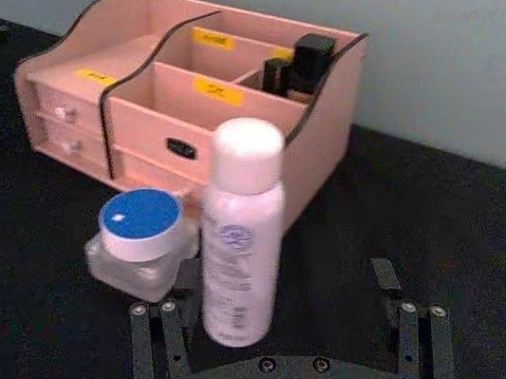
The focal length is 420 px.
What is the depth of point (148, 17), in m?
0.512
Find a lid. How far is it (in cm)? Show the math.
Pixel: (248, 146)
Edge pixels: (248, 118), (248, 193)
Size in the image = 193 - 118 = 75 px
Actual size ≈ 3.7 cm
Depth = focal length · actual size / size in the image = 420 · 3.7 / 75 = 20.7 cm
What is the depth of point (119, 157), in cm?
38.3
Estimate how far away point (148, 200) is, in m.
0.294
